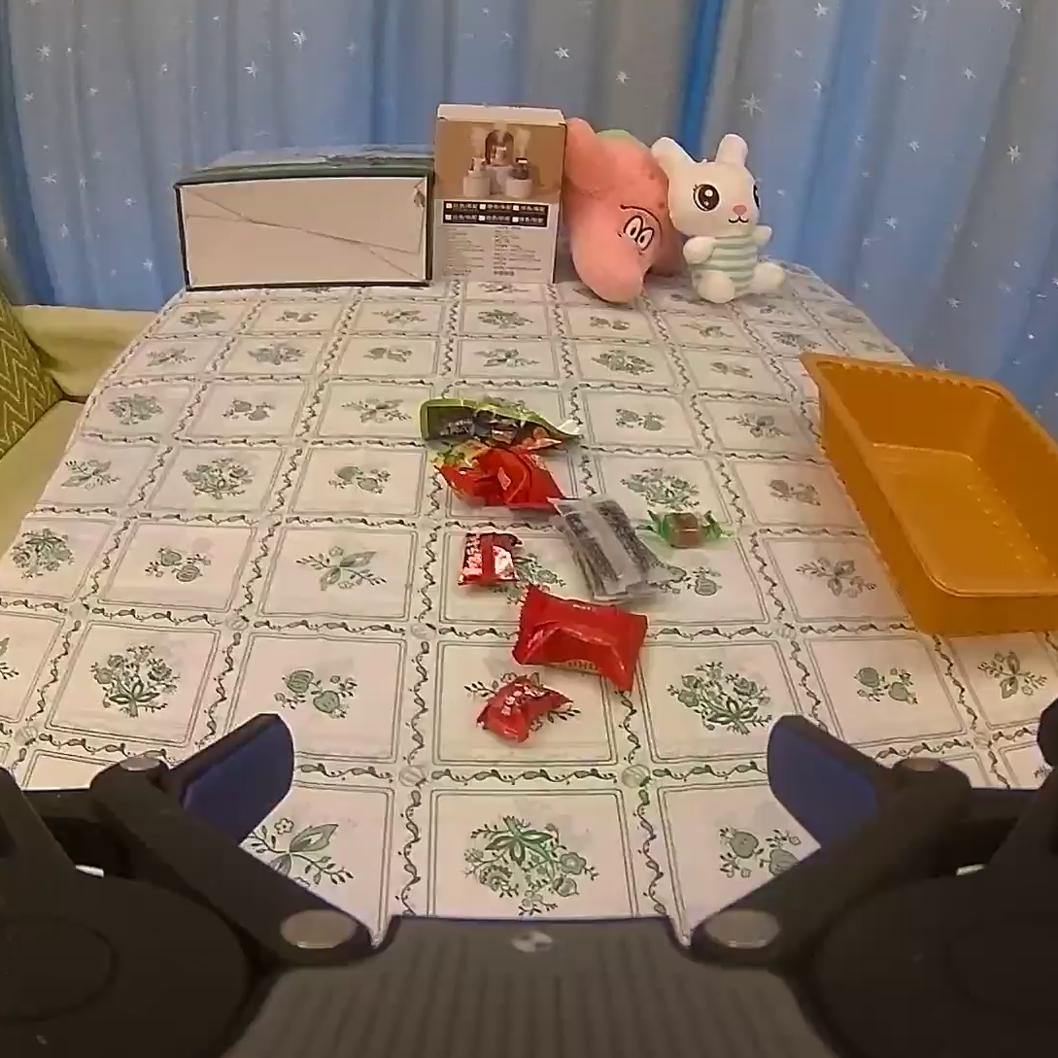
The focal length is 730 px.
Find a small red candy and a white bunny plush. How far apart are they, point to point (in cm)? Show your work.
Small red candy: at (522, 706), depth ≈ 32.7 cm
White bunny plush: at (721, 214), depth ≈ 69.3 cm
Gap in the image plane ≈ 47.0 cm
Depth gap = 69.3 - 32.7 = 36.6 cm
Straight-line distance = √(gap in the image plane² + depth gap²) = √(47.0² + 36.6²) = 59.6 cm
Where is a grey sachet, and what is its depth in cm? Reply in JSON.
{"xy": [606, 549], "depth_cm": 40.6}
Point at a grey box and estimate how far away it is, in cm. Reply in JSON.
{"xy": [303, 228], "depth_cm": 67.7}
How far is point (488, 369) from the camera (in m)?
0.596
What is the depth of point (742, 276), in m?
0.738
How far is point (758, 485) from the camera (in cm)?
50.2
